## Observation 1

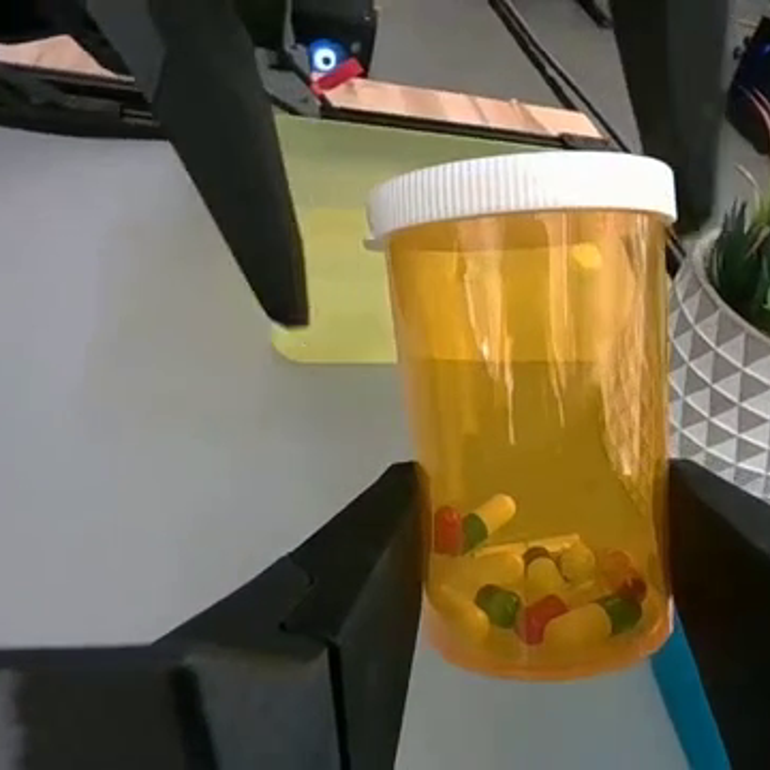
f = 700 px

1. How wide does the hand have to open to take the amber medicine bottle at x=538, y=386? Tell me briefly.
Somewhere near 3.6 cm.
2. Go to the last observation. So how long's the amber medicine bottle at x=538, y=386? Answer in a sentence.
It comes to about 6.7 cm.
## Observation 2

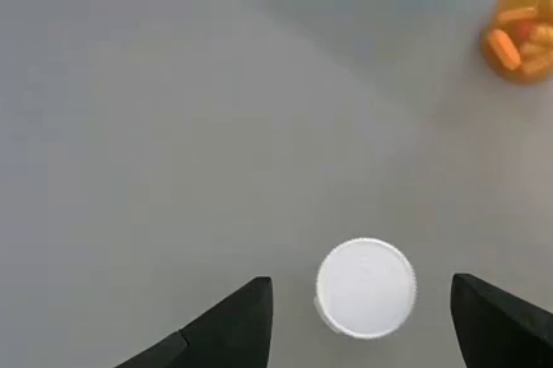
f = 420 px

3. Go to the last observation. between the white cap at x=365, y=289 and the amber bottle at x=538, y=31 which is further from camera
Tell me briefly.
The amber bottle.
